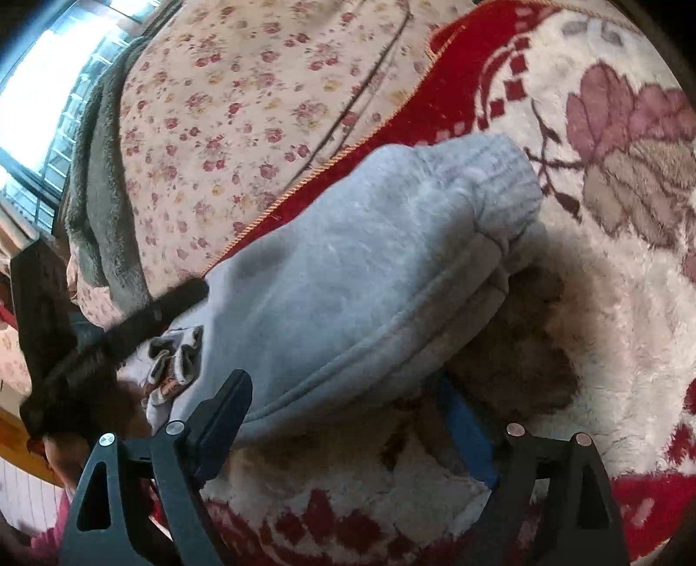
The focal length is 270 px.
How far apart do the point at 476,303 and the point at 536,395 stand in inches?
2.24

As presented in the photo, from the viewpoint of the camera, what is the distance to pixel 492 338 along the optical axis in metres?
0.12

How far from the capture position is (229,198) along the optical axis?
16.04 inches

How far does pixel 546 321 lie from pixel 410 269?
3.24 inches

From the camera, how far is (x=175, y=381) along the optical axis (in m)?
0.25

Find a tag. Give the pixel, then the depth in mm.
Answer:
(174,362), 261 mm

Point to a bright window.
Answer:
[44, 87]

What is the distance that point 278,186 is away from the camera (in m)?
0.39

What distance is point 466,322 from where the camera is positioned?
108 mm

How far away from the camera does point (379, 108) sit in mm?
310

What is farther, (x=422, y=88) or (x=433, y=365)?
(x=422, y=88)

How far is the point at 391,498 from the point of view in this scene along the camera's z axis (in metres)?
0.11

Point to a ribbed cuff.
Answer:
(492, 183)

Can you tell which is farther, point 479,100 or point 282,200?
point 282,200

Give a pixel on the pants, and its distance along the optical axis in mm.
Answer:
[348, 270], 128 mm

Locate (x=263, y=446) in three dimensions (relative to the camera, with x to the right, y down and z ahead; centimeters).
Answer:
(-6.1, 11.3, 17.6)

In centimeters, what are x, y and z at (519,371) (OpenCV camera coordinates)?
(8.7, 3.5, 10.9)

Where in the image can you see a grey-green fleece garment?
(100, 196)

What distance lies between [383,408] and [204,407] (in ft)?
0.32

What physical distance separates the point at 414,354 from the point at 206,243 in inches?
18.66

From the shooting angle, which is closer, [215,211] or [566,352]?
[566,352]

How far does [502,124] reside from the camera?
7.22 inches
